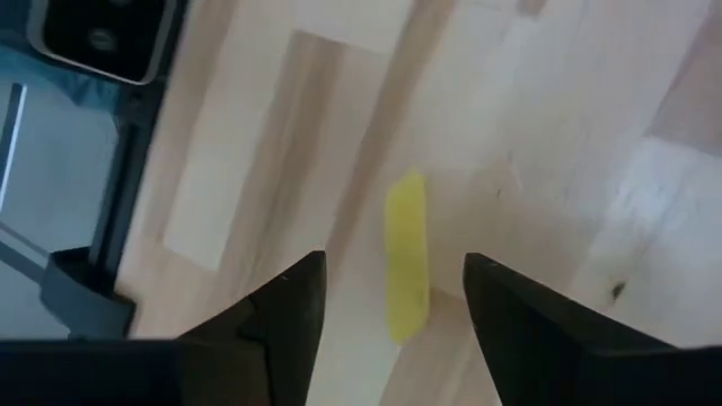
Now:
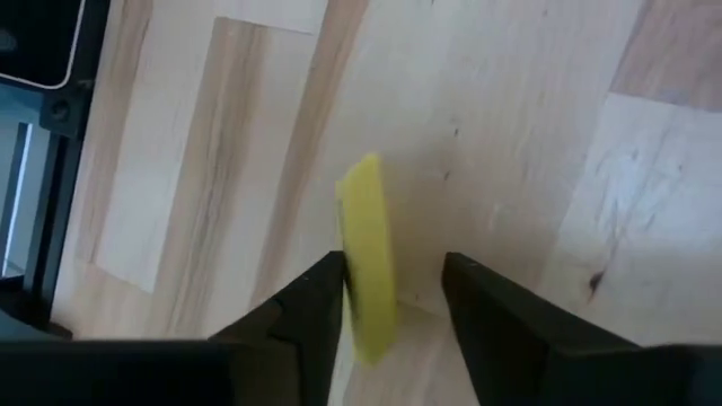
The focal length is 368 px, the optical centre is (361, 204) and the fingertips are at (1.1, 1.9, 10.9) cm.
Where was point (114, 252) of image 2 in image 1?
[180, 232]
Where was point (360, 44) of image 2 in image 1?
[430, 70]
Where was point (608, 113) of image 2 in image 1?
[641, 154]
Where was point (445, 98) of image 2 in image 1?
[500, 128]
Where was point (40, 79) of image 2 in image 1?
[125, 74]
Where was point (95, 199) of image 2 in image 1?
[164, 183]
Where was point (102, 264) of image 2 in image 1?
[168, 243]
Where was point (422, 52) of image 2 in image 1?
[485, 85]
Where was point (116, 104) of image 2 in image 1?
[191, 101]
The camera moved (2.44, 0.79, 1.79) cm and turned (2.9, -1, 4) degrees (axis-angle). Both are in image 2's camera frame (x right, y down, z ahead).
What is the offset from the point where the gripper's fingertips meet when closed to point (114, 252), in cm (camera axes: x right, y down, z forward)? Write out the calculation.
Same point in image 1: (180, 232)
Lens distortion: small
With the camera's turn undone = (180, 232) rotated by (-2.9, 1, -4) degrees = (190, 263)
Parallax in x = 190 - 114 = 76 px
Pixels from centre = 190 - 361 = -171 px
Depth = (focal length * move right - pixels from centre * move ahead) / parallax = (368 * 2.44 - (-171) * 1.79) / 76 = (897.92 - (-306.09)) / 76 = 1204.01 / 76 = 15.8 cm
Right of the camera = (x - centre x) * depth / focal length = (114 - 361) * 15.8 / 368 = -10.6 cm
Down from the camera = (y - centre y) * depth / focal length = (252 - 204) * 15.8 / 368 = 2.1 cm
Offset = (right, down, depth) - fingertips = (-10.6, 2.1, 15.8) - (1.1, 1.9, 10.9) = (-11.7, 0.2, 4.9) cm
Between the fingers? no
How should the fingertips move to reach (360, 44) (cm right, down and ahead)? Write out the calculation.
Same point in image 1: (430, 70)
Lens distortion: small
With the camera's turn undone = (430, 70) rotated by (-2.9, 1, -4) degrees = (427, 86)
Parallax in x = 427 - 360 = 67 px
Pixels from centre = 427 - 361 = 66 px
Depth = (focal length * move right - pixels from centre * move ahead) / parallax = (368 * 2.44 - 66 * 1.79) / 67 = (897.92 - 118.14) / 67 = 779.78 / 67 = 11.6 cm
Right of the camera = (x - centre x) * depth / focal length = (360 - 361) * 11.6 / 368 = 0.0 cm
Down from the camera = (y - centre y) * depth / focal length = (44 - 204) * 11.6 / 368 = -5.0 cm
Offset = (right, down, depth) - fingertips = (0.0, -5.0, 11.6) - (1.1, 1.9, 10.9) = (-1.1, -6.9, 0.7) cm
Between the fingers? no
